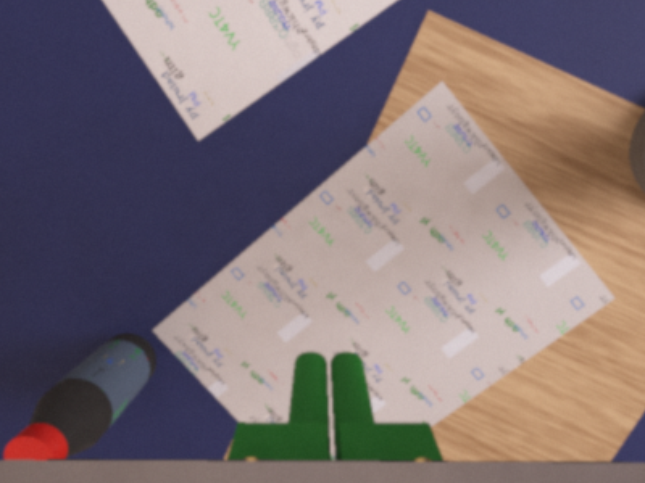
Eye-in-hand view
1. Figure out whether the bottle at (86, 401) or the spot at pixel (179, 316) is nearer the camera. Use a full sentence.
Between the spot at pixel (179, 316) and the bottle at (86, 401), the one more in the foreground is the bottle at (86, 401).
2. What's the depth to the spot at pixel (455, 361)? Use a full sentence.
Relative to the camera, the spot at pixel (455, 361) sits at a depth of 37.7 cm.
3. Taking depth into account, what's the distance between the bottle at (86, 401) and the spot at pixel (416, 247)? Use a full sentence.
The Euclidean distance from the bottle at (86, 401) to the spot at pixel (416, 247) measures 25.2 cm.
